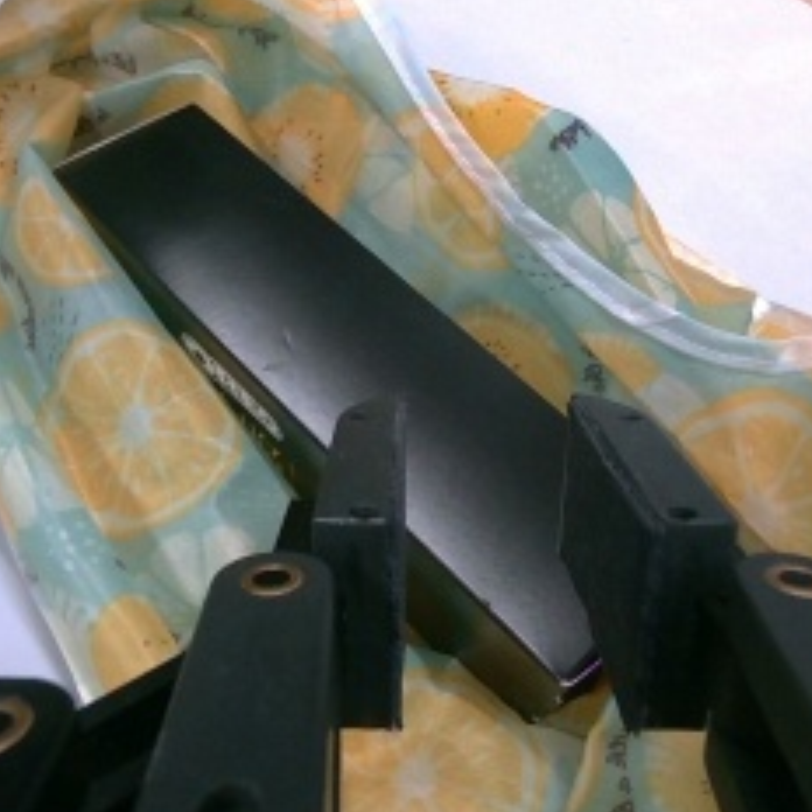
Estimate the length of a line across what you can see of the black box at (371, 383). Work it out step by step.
Real size: about 5.3 cm
Edge pixels: (278, 462), (446, 320)
Size in the image = sqrt((446 - 278)^2 + (462 - 320)^2) = 220 px
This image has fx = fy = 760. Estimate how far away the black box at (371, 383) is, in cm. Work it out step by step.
Depth = focal length * real size / size in the image = 760 * 5.3 / 220 = 18.3 cm
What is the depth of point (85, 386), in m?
0.180
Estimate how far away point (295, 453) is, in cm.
17.4
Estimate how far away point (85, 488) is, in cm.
17.4
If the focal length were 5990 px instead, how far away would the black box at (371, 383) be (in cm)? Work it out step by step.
Depth = focal length * real size / size in the image = 5990 * 5.3 / 220 = 144.3 cm
